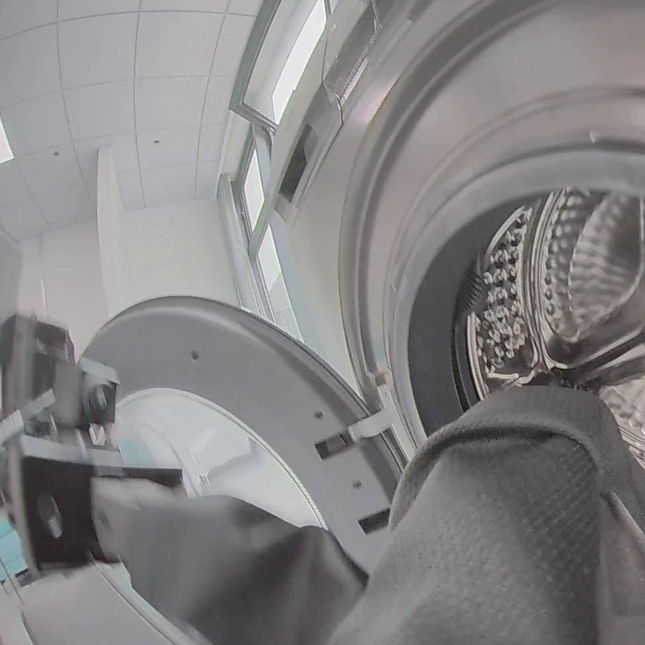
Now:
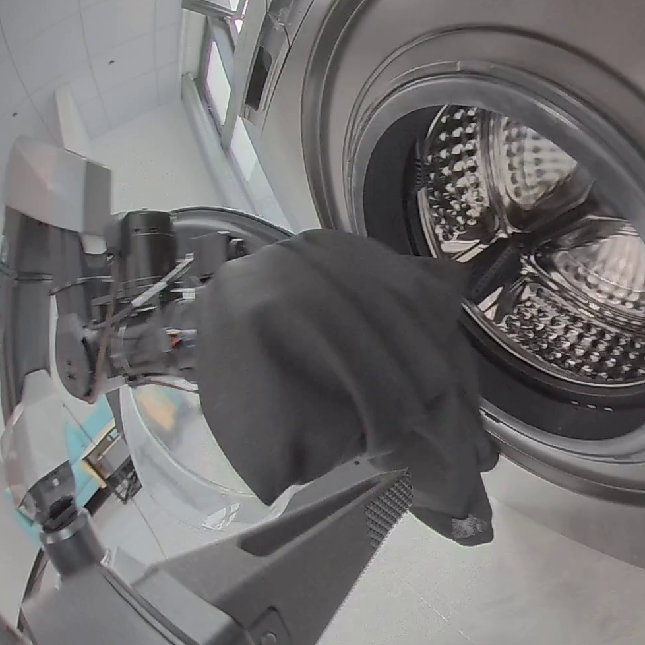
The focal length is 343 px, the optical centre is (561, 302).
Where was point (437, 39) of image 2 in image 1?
[550, 109]
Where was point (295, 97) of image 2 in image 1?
[338, 187]
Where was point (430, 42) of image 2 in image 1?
[538, 114]
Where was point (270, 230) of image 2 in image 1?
[285, 340]
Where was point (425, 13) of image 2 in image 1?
[535, 79]
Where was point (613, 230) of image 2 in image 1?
out of view
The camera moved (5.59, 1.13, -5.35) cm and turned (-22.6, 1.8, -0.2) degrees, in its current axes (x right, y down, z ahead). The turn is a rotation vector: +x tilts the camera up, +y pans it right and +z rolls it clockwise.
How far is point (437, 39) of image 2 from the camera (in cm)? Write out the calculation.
Match in image 1: (550, 109)
Lens distortion: too large to triangulate
Depth ≈ 14.4 cm
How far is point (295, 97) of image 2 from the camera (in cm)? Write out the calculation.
Match in image 1: (338, 187)
Lens distortion: too large to triangulate
Depth ≈ 22.1 cm
